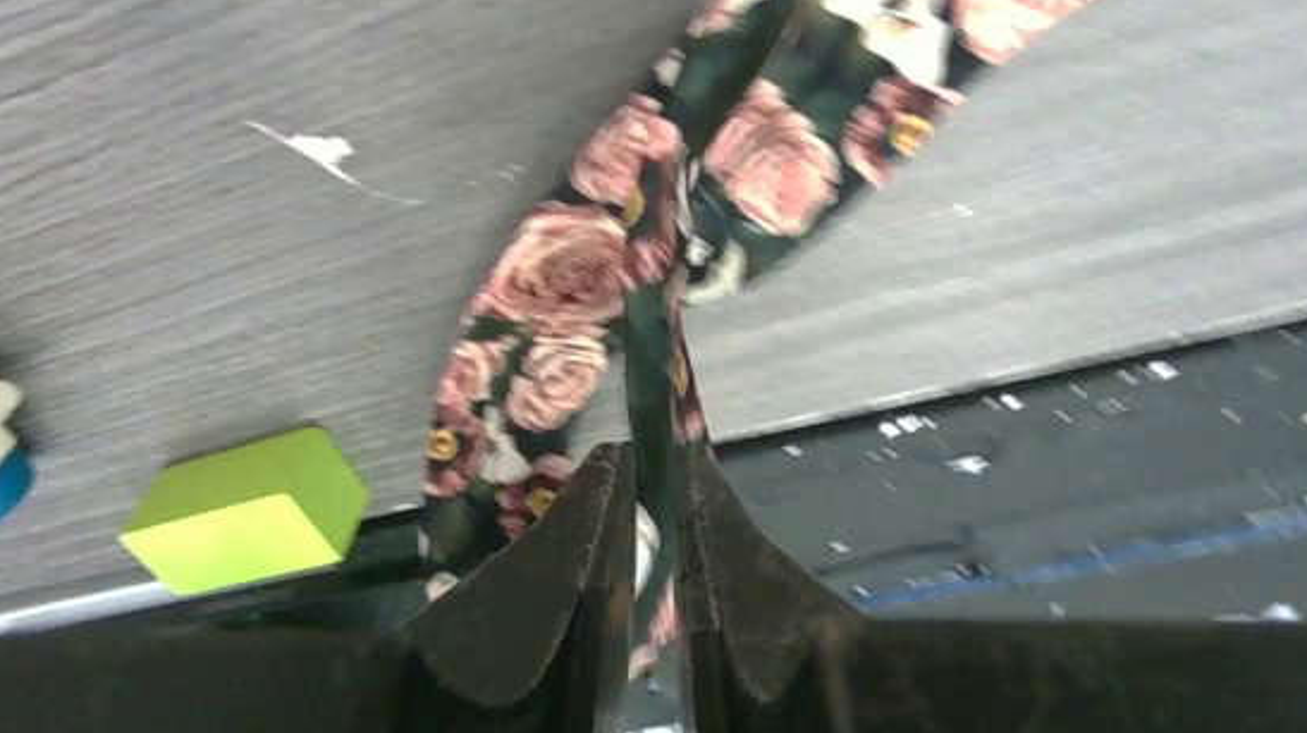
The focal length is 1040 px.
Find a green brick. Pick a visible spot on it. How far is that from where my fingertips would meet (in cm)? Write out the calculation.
Where the fingertips would meet: pixel (648, 464), depth ≈ 14.9 cm
Green brick: pixel (247, 514), depth ≈ 24.4 cm
Ahead = object depth - fingertip depth = 24.4 - 14.9 = 9.5 cm
Right of the fingertips ≈ -9.7 cm
Down from the fingertips ≈ 2.3 cm
Distance = √(ahead² + right² + down²) = √(9.5² + (-9.7)² + 2.3²) = 13.8 cm
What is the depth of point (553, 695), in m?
0.06
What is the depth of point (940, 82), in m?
0.19
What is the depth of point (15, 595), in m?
0.31
